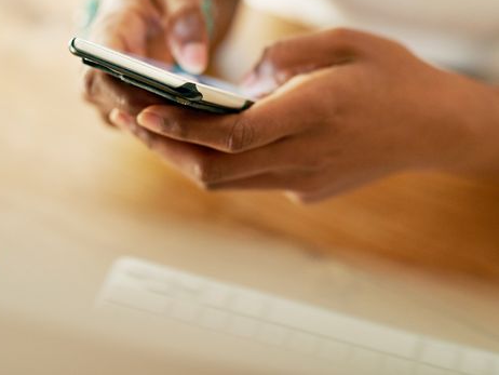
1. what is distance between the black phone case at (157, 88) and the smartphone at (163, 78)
about 17 mm
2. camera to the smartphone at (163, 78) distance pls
about 735 mm
